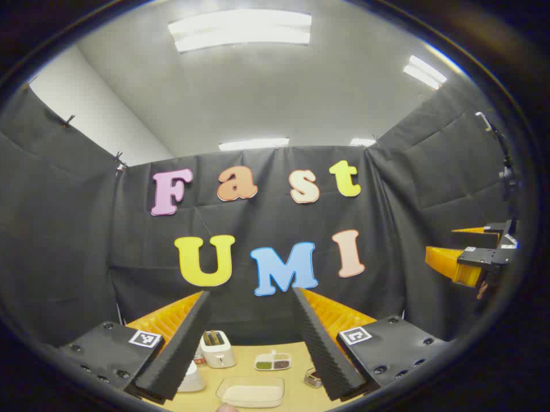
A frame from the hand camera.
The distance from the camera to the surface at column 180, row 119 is 231 centimeters.
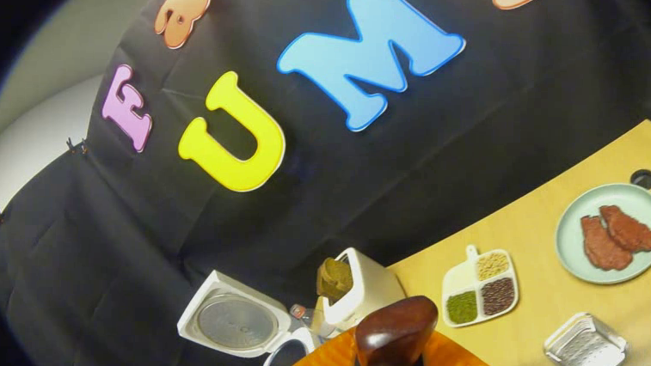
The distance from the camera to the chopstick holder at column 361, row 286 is 48 centimeters.
